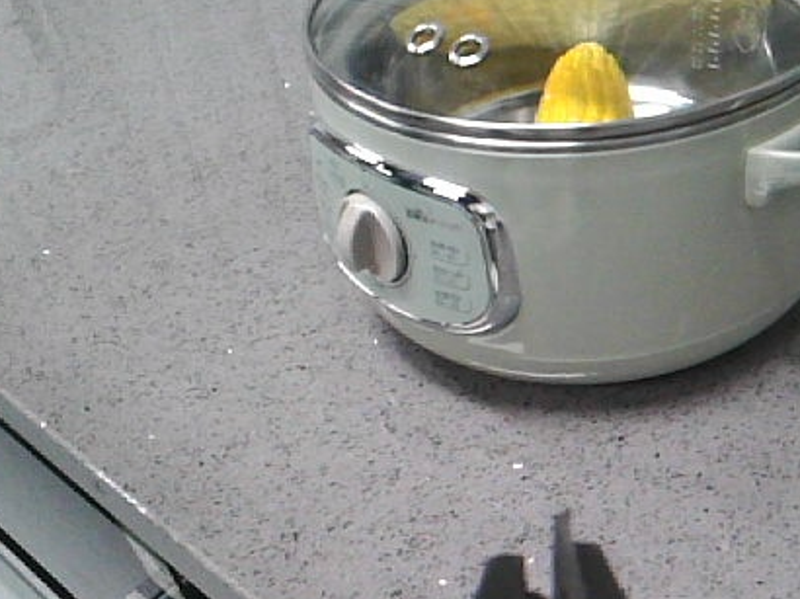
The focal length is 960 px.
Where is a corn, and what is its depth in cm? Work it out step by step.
Location: (584, 90)
Edges: (547, 81), (625, 81)
Apparent size = 625 - 547 = 78 px
Real size ≈ 3.8 cm
Depth = focal length · real size / apparent size = 960 · 3.8 / 78 = 46.8 cm
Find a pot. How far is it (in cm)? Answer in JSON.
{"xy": [584, 159], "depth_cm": 33.8}
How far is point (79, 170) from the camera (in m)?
0.619
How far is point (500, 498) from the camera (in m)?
0.397
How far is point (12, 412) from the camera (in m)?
0.470
